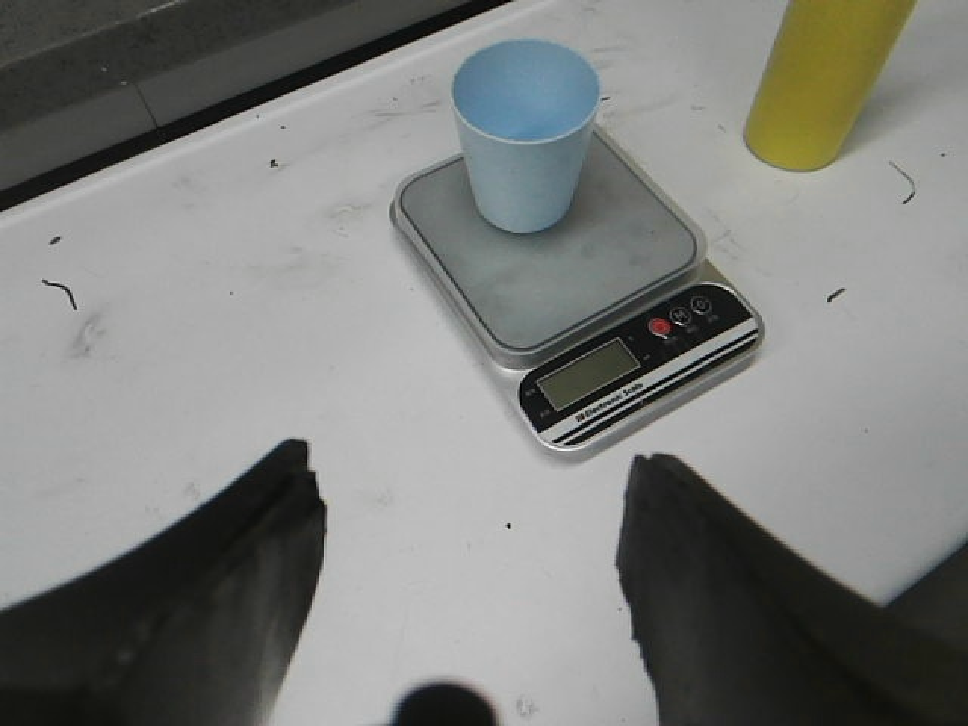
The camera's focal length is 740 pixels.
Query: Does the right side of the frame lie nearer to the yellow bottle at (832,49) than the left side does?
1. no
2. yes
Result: 2
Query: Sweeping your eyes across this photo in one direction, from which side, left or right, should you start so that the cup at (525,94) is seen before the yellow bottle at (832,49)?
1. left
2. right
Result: 1
